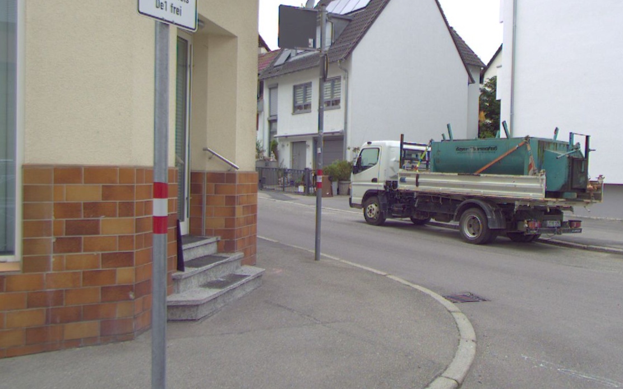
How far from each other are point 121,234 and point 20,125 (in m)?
1.02

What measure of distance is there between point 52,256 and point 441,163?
999cm

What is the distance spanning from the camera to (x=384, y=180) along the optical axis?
1407 centimetres

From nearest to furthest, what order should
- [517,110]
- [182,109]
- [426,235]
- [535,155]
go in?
[182,109] → [535,155] → [426,235] → [517,110]

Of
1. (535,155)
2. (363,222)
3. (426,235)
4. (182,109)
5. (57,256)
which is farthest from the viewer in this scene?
(363,222)

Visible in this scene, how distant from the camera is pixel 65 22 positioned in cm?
404

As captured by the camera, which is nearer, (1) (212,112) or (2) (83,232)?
(2) (83,232)

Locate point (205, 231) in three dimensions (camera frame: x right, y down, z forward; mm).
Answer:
(-1171, 388, 6163)

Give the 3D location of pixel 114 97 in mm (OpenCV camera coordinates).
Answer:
(-1500, -715, 4229)

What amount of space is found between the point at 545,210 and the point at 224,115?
25.4 feet

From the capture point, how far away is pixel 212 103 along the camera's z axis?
6172 millimetres

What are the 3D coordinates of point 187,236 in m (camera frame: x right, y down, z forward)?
(-1.35, 0.43, 6.03)

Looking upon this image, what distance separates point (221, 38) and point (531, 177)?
22.6ft

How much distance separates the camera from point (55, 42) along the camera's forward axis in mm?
4007

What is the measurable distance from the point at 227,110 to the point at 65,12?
7.72 feet

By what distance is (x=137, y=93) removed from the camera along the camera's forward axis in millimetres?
4479

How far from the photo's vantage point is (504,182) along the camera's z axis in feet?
35.8

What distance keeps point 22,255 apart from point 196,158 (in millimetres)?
2463

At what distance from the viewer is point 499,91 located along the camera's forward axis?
19320mm

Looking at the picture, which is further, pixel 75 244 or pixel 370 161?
pixel 370 161

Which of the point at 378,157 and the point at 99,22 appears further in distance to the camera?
the point at 378,157

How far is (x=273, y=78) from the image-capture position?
3070cm

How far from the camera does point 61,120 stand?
407 cm
